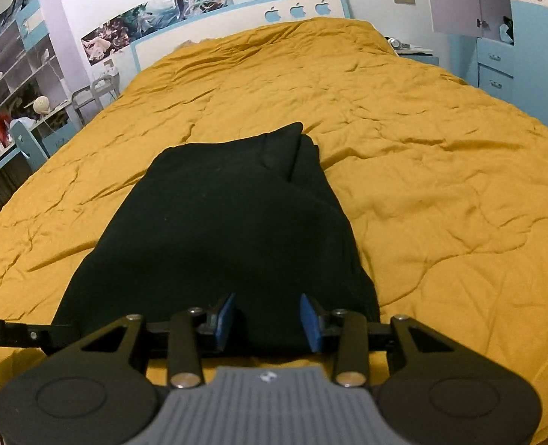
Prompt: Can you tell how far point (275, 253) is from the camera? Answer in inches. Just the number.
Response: 6.1

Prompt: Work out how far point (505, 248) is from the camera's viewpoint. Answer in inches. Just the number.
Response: 6.4

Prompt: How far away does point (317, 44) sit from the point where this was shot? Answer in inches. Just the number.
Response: 51.2

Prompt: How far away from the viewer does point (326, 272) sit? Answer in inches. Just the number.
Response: 5.7

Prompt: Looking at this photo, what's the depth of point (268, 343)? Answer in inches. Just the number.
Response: 5.2

